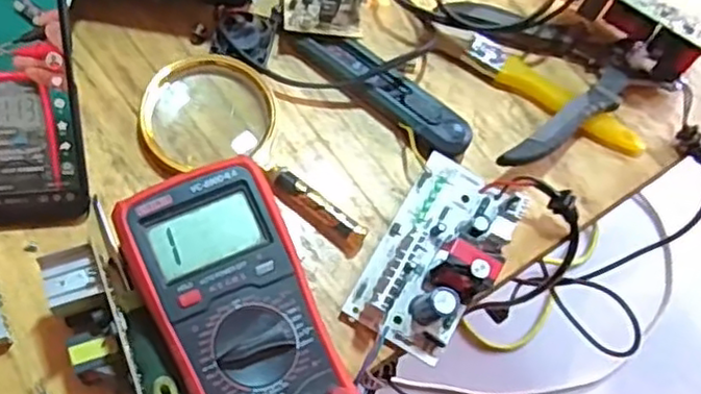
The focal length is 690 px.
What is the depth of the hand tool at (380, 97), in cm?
46.8
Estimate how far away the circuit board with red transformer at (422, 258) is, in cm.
42.6
